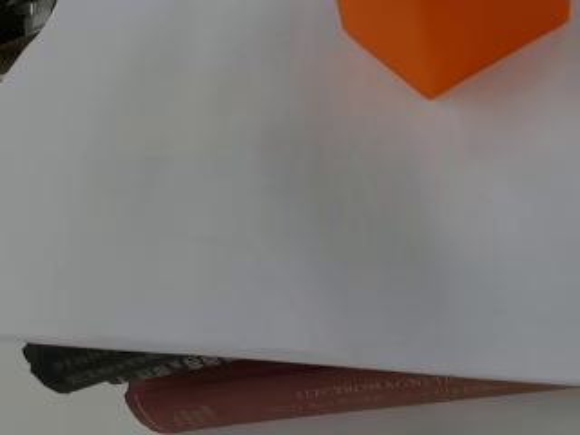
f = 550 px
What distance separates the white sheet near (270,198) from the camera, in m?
0.152 meters

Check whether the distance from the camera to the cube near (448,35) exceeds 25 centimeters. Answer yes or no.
no

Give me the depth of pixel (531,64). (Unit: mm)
155 millimeters

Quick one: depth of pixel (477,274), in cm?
12.3 centimeters

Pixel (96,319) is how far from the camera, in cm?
14.2 centimeters

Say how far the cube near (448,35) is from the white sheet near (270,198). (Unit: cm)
6.3 centimeters

